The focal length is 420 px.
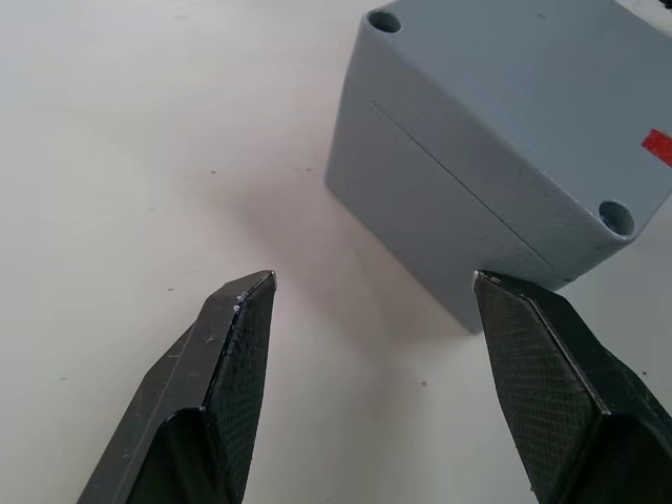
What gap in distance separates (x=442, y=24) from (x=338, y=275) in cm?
7.1

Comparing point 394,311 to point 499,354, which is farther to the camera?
point 394,311

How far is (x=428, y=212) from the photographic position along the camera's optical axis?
4.12 inches

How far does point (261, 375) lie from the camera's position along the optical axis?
8.1cm

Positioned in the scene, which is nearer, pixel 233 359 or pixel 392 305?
pixel 233 359

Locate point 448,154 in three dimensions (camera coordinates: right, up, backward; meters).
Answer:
(0.024, 0.021, -0.090)

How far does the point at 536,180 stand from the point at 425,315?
0.058 m

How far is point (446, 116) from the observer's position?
3.38 inches

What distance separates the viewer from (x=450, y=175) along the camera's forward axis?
0.305 feet

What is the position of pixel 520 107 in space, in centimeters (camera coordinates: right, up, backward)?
(3.8, 3.0, -8.6)

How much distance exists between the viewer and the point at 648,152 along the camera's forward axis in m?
0.087

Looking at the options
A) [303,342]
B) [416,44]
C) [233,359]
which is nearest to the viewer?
[233,359]

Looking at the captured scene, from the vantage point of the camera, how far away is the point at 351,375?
11.2cm

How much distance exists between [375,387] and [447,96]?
75mm

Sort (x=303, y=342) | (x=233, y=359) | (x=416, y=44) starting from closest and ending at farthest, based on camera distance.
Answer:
1. (x=233, y=359)
2. (x=416, y=44)
3. (x=303, y=342)

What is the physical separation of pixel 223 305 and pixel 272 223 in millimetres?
63

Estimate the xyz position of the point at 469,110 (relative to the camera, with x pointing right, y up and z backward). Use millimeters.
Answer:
(26, 28, -82)

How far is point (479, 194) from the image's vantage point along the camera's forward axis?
90mm

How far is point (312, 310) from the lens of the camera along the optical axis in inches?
4.72

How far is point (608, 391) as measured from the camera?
57 millimetres

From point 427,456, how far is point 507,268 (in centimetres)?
5.1

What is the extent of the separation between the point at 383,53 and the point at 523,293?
0.186ft
